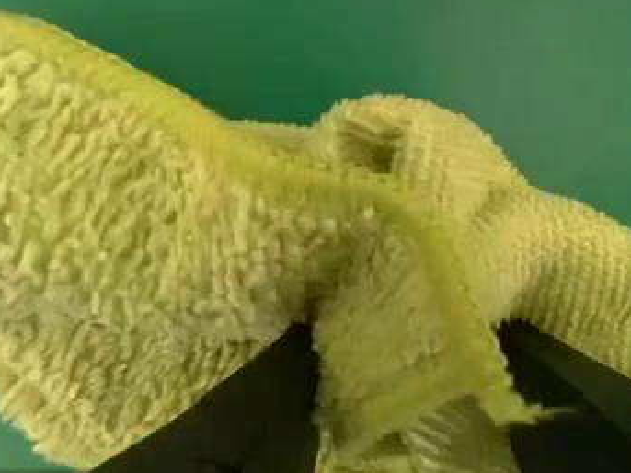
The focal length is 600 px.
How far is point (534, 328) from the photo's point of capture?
9.3 cm

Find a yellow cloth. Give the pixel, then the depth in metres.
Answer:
[142,253], 0.092 metres

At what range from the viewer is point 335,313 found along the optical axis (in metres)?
0.091

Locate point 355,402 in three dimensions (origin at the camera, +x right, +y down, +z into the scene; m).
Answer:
(0.006, 0.025, 0.088)

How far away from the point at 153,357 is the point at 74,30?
0.188 feet

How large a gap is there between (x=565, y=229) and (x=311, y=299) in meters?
0.041

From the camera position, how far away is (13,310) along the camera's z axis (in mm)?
96

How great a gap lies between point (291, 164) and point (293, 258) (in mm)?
14

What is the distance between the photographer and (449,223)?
8.8 cm

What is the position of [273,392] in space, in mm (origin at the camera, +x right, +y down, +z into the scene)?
(-5, 19, 74)

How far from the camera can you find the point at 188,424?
6.7cm

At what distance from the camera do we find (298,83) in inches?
4.14

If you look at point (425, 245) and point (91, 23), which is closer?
point (425, 245)

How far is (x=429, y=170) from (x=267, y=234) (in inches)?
1.02

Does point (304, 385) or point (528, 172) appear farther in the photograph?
point (528, 172)

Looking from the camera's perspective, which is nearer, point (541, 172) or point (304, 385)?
point (304, 385)

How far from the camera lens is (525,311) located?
9.2 cm

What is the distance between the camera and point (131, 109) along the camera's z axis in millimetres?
91
